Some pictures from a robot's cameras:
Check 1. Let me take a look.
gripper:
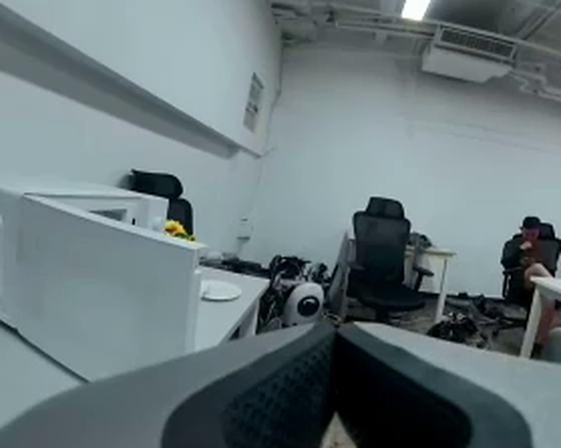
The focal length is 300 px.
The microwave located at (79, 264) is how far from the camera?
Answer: 0.40m.
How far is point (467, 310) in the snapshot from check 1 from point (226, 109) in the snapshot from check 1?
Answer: 3.15m.
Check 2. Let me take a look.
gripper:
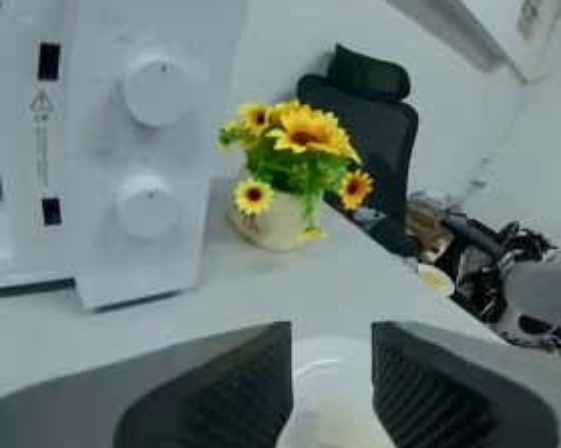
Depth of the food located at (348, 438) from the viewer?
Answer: 0.19m.
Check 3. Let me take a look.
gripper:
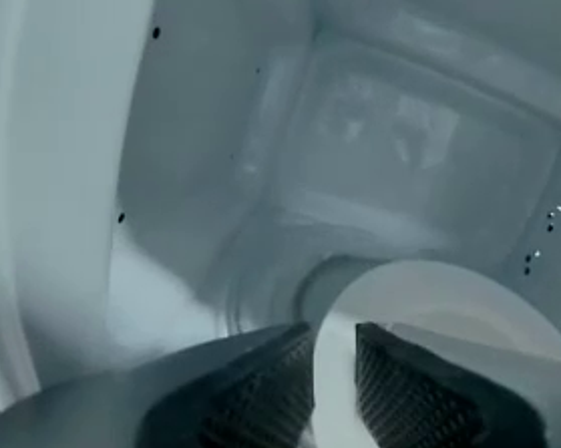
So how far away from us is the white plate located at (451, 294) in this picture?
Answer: 0.13m.
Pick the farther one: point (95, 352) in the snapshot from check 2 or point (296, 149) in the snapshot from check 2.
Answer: Point (296, 149) in the snapshot from check 2.
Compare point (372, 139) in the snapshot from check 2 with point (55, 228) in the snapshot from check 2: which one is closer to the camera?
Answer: Point (55, 228) in the snapshot from check 2.
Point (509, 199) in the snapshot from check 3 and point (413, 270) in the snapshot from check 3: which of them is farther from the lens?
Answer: Point (509, 199) in the snapshot from check 3.
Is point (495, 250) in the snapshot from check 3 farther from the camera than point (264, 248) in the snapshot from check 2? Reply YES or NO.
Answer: NO.
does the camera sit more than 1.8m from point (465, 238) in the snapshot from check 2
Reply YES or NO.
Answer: NO.
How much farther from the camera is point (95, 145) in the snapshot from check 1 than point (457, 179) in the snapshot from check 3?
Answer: 1.13m.
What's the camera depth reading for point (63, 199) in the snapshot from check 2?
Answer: 0.20m.
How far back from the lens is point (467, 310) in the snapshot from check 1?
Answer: 2.88m.
